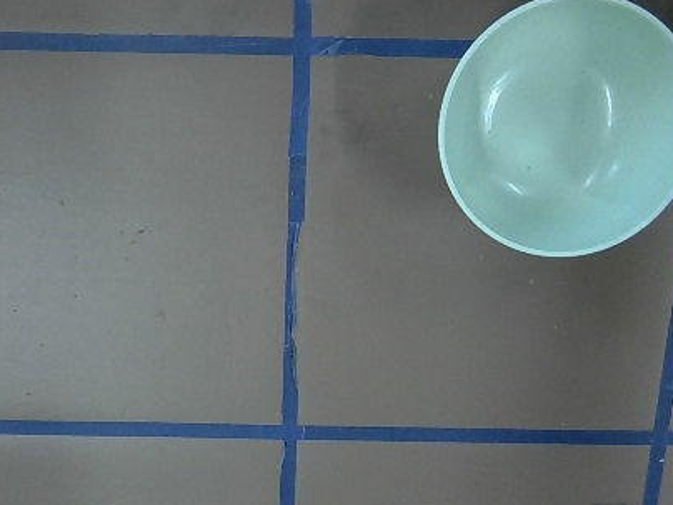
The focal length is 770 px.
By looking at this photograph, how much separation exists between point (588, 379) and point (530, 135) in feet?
0.527

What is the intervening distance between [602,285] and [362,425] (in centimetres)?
17.2

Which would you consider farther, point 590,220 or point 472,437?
point 472,437

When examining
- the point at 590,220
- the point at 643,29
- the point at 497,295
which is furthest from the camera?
the point at 497,295

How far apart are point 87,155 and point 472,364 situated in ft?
0.876

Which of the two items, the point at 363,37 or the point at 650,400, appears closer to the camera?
the point at 363,37

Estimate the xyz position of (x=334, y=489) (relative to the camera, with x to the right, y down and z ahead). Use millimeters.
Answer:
(-2, 154, 507)

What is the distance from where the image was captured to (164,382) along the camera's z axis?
1.584ft

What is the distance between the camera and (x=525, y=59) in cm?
44.1

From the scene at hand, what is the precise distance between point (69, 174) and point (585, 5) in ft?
0.976

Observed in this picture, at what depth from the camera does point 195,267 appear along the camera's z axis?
46.6 centimetres

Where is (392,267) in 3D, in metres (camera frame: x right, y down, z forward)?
(0.034, 0.009, 0.474)

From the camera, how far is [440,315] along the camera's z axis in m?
0.483

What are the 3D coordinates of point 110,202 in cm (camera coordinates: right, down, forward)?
(-13.4, -3.0, 45.4)

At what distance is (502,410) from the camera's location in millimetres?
501

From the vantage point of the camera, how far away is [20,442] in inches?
19.18

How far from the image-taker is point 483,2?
0.441 meters

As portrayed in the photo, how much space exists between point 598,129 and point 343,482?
0.883 ft

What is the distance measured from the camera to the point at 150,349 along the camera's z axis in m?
0.477

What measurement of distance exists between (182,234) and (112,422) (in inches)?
5.20

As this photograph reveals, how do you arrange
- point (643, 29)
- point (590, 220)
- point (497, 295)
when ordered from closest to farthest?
point (643, 29), point (590, 220), point (497, 295)

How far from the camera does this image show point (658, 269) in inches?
19.07
